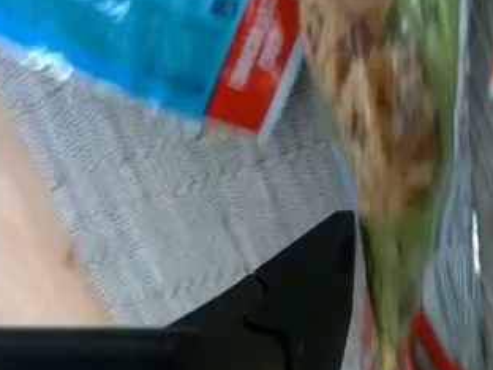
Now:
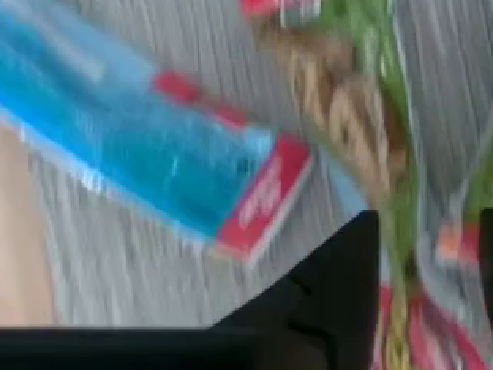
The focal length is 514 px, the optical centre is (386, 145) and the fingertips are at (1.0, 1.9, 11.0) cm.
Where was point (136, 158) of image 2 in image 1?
[75, 18]
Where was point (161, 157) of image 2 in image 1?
[108, 11]
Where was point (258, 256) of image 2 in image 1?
[270, 127]
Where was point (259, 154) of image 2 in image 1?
out of view
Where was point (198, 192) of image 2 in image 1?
[170, 54]
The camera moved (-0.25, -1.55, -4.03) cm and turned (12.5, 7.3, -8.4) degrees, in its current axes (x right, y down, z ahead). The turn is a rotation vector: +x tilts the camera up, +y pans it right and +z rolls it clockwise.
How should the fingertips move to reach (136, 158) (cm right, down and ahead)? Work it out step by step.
Same point in image 1: (75, 18)
Lens distortion: small
With the camera's turn undone = (75, 18) rotated by (-12.5, -7.3, 8.4) degrees = (9, 76)
Parallax in x = 9 - 136 = -127 px
Pixels from centre = 9 - 386 = -377 px
Depth = (focal length · move right - pixels from centre · move ahead) / parallax = (514 · (-0.25) - (-377) · (-4.03)) / (-127) = (-128.5 - 1519.31) / (-127) = -1647.81 / (-127) = 13.0 cm
Right of the camera = (x - centre x) · depth / focal length = (136 - 386) · 13.0 / 514 = -6.3 cm
Down from the camera = (y - centre y) · depth / focal length = (158 - 145) · 13.0 / 514 = 0.3 cm
Offset = (right, down, depth) - fingertips = (-6.3, 0.3, 13.0) - (1.0, 1.9, 11.0) = (-7.3, -1.6, 2.0) cm
Between the fingers? no
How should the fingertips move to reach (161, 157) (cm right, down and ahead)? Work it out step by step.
Same point in image 1: (108, 11)
Lens distortion: small
With the camera's turn undone = (108, 11) rotated by (-12.5, -7.3, 8.4) degrees = (47, 75)
Parallax in x = 47 - 161 = -114 px
Pixels from centre = 47 - 386 = -339 px
Depth = (focal length · move right - pixels from centre · move ahead) / parallax = (514 · (-0.25) - (-339) · (-4.03)) / (-114) = (-128.5 - 1366.17) / (-114) = -1494.67 / (-114) = 13.1 cm
Right of the camera = (x - centre x) · depth / focal length = (161 - 386) · 13.1 / 514 = -5.7 cm
Down from the camera = (y - centre y) · depth / focal length = (157 - 145) · 13.1 / 514 = 0.3 cm
Offset = (right, down, depth) - fingertips = (-5.7, 0.3, 13.1) - (1.0, 1.9, 11.0) = (-6.7, -1.6, 2.1) cm
Between the fingers? no
